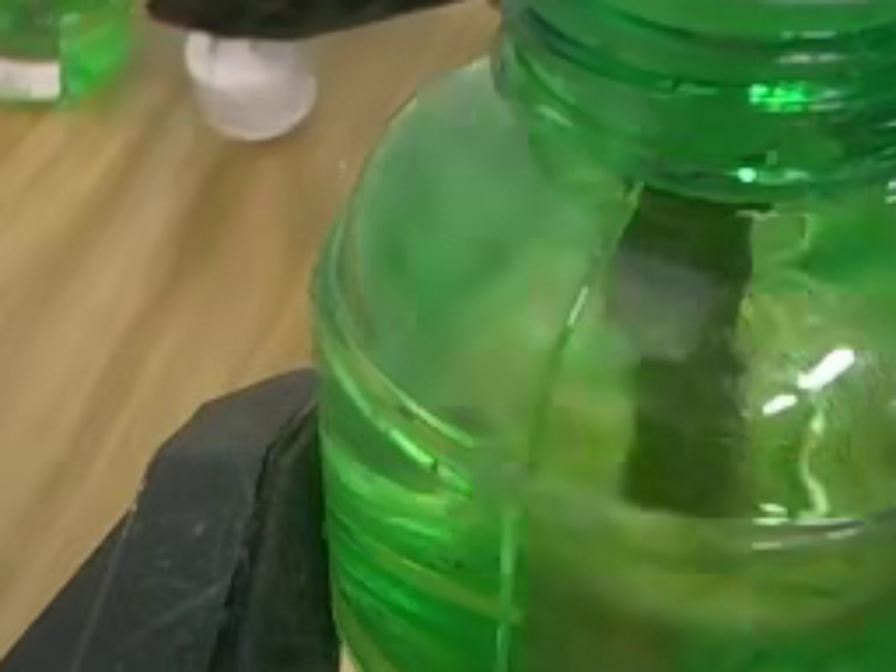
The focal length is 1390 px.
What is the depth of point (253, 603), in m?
0.07
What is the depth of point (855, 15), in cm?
6.2
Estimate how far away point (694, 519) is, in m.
0.07
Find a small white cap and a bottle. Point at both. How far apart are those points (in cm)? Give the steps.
Small white cap: at (253, 85), depth: about 30.5 cm
Bottle: at (694, 362), depth: about 6.7 cm
Gap across the image: about 8.4 cm
Depth gap = 30.5 - 6.7 = 23.8 cm
Distance = sqrt(gap across the image^2 + depth gap^2) = sqrt(8.4^2 + 23.8^2) = 25.2 cm
